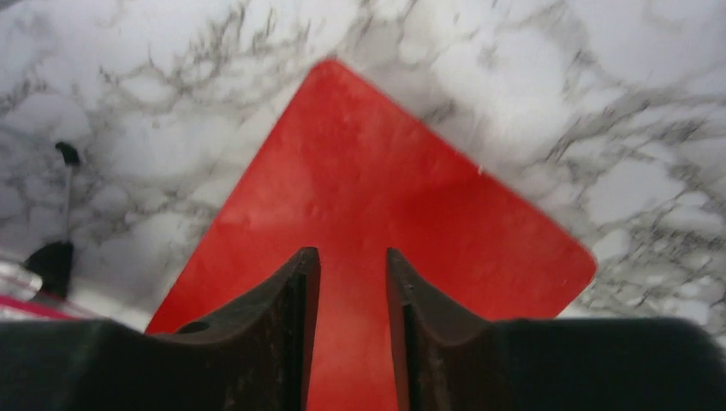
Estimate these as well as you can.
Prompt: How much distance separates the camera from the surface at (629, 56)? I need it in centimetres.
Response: Its depth is about 23.6 cm.

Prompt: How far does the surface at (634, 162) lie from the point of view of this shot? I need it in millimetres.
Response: 246 mm.

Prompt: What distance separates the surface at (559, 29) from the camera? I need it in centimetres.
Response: It's about 24.2 cm away.

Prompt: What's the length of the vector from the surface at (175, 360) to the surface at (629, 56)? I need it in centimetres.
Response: ~29.5 cm

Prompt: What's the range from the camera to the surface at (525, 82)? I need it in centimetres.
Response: The surface at (525, 82) sits about 25.2 cm away.

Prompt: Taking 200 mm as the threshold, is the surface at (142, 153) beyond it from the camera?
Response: Yes

